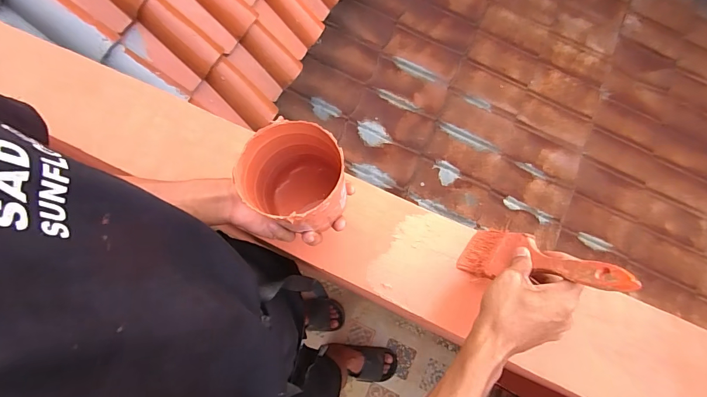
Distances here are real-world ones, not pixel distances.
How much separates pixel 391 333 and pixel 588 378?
0.988m

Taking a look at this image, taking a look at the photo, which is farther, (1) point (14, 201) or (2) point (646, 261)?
(2) point (646, 261)

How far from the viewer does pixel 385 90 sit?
5.922ft

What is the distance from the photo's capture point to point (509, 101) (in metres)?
1.898

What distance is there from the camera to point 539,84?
1939mm

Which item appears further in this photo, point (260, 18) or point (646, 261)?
point (646, 261)

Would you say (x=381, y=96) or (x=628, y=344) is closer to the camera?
(x=628, y=344)

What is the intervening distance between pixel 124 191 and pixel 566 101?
2171 millimetres

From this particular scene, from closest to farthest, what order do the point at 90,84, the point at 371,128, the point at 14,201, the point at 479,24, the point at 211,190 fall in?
the point at 14,201 → the point at 211,190 → the point at 90,84 → the point at 371,128 → the point at 479,24

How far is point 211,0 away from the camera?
1238 millimetres

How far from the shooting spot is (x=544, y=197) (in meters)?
1.816

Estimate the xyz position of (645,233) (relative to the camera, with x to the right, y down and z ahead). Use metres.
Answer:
(1.490, 0.177, 1.879)

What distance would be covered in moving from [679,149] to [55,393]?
2.637 meters

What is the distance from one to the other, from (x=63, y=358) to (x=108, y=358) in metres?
0.028

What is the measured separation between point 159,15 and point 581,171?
77.80 inches

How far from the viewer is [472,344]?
1.137 feet

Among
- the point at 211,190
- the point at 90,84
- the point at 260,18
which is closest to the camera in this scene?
the point at 211,190

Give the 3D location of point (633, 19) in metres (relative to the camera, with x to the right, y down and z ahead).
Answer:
(1.613, -1.033, 2.128)

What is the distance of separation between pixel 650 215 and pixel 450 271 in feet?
6.551

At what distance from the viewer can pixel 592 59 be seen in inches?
80.42

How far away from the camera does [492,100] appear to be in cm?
188.9

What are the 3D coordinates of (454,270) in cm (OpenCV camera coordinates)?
(13.2, 9.4, 47.9)

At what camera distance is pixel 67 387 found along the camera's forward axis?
0.191 meters
